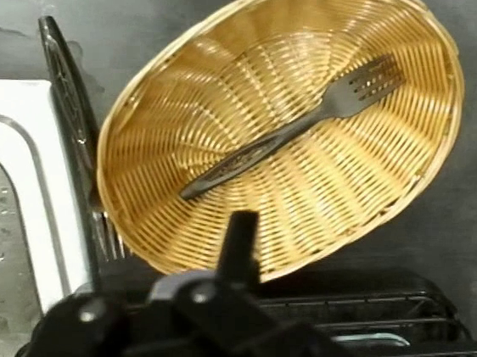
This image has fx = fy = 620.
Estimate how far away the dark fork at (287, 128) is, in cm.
40.0
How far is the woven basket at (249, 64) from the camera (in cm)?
36.0
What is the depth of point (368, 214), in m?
0.385
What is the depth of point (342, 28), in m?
0.380
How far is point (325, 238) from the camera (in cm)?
39.1
